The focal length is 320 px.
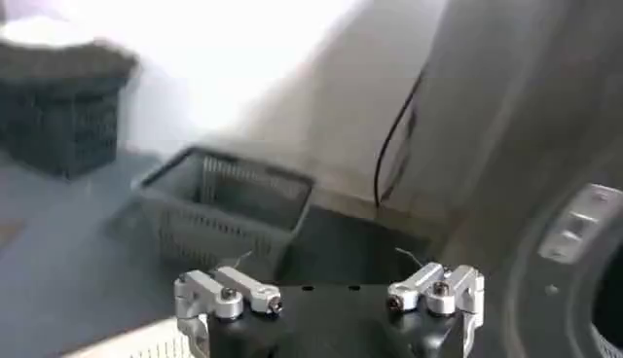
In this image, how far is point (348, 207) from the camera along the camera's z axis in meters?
1.34

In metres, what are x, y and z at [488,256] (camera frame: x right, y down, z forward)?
(0.185, 0.080, 0.330)

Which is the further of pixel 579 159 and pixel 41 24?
pixel 41 24

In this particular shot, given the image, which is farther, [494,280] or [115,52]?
[115,52]

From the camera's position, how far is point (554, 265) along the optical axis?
0.28 m

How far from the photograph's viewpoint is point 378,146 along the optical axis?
1162 mm

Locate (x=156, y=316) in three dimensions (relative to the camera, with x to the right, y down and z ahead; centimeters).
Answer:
(-40.1, 36.0, 83.5)

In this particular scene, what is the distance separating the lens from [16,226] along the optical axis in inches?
42.74

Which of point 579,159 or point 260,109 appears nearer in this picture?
point 579,159

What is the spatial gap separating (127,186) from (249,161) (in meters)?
0.62

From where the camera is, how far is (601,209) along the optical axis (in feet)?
0.83

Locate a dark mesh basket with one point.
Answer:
(226, 201)

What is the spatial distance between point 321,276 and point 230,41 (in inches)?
34.22

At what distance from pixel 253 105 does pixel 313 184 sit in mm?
396

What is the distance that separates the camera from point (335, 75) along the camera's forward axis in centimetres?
107.8

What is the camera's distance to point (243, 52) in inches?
44.80

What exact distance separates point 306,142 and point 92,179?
37.73 inches

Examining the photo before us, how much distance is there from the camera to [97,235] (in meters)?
1.09
